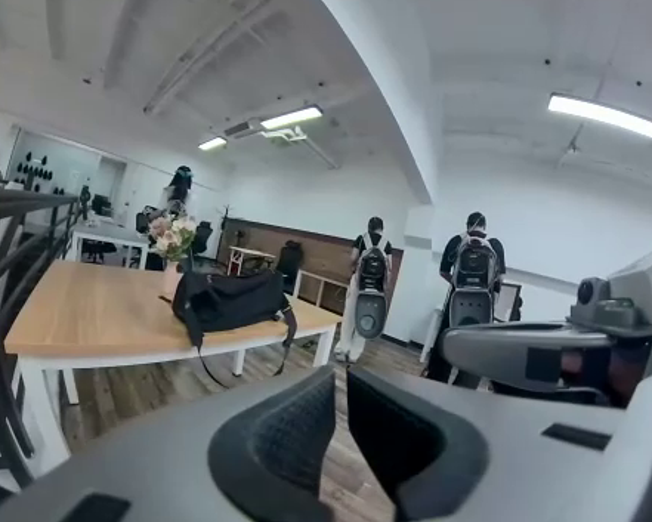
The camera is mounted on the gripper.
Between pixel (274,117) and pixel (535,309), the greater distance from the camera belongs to pixel (274,117).
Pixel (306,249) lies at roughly 4.37 m from the camera.
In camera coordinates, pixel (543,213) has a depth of 2.19 m.
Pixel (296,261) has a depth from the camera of 4.32 m.
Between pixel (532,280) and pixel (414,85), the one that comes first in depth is pixel (414,85).
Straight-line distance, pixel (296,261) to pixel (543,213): 4.09 m.
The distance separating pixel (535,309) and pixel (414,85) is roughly 3.01 m.
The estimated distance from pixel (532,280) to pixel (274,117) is 4.33 m.
